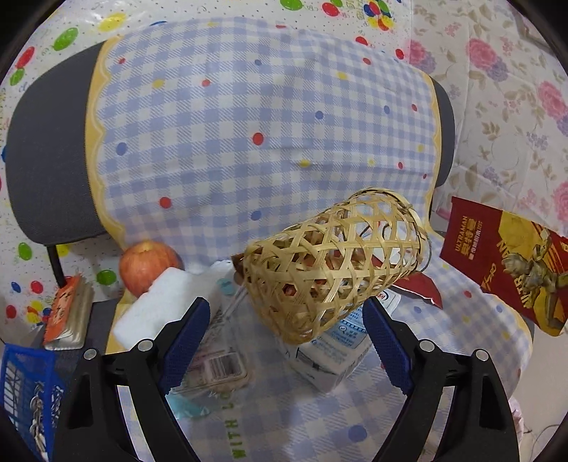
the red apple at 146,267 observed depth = 0.212 m
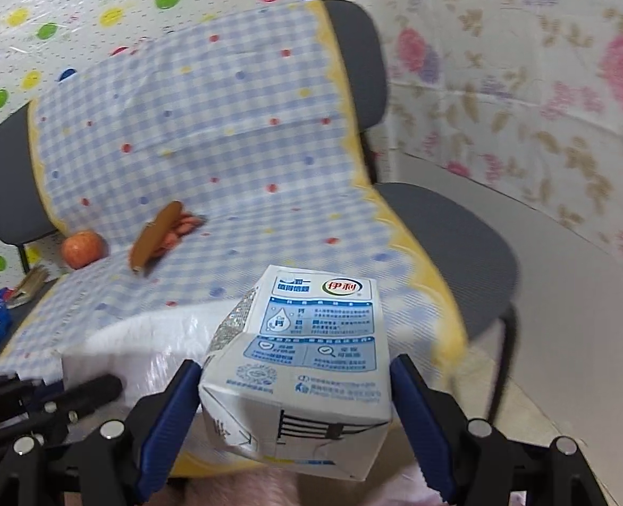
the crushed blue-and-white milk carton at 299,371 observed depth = 0.106 m
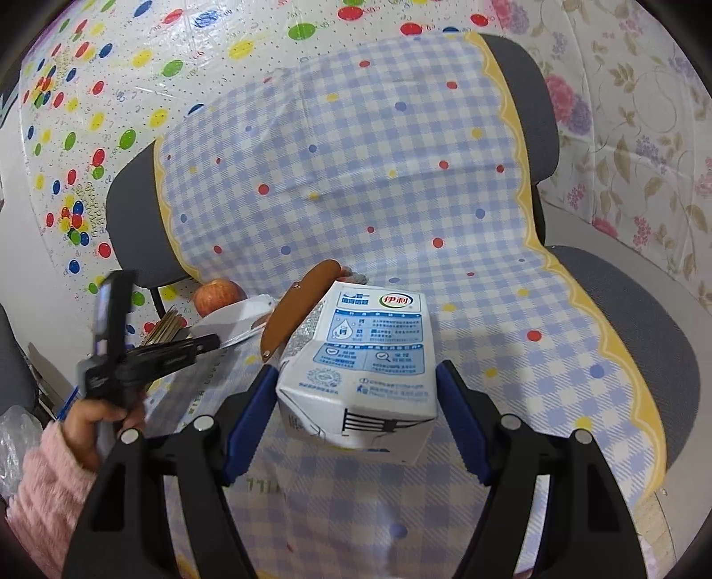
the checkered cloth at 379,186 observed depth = 0.346 m
